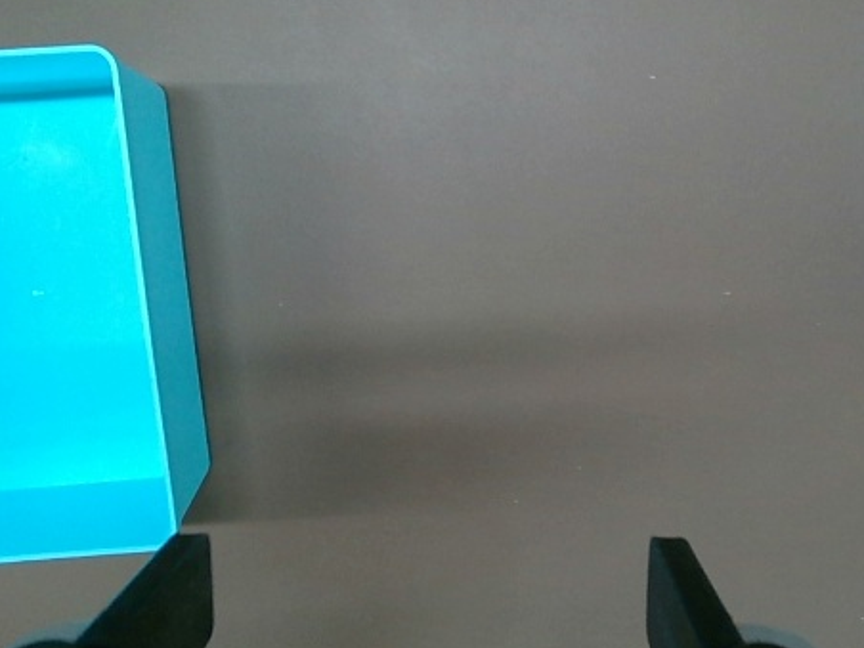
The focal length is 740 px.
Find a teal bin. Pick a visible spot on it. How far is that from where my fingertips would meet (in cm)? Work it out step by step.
Where the fingertips would meet: at (433, 550), depth ≈ 16.4 cm
Teal bin: at (35, 425), depth ≈ 56.9 cm
Ahead = object depth - fingertip depth = 56.9 - 16.4 = 40.5 cm
Right of the fingertips ≈ -33.4 cm
Down from the fingertips ≈ 5.8 cm
Straight-line distance = sqrt(ahead^2 + right^2 + down^2) = sqrt(40.5^2 + (-33.4)^2 + 5.8^2) = 52.8 cm
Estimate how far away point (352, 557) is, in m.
0.597
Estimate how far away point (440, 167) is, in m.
0.556
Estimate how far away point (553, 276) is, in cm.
57.2
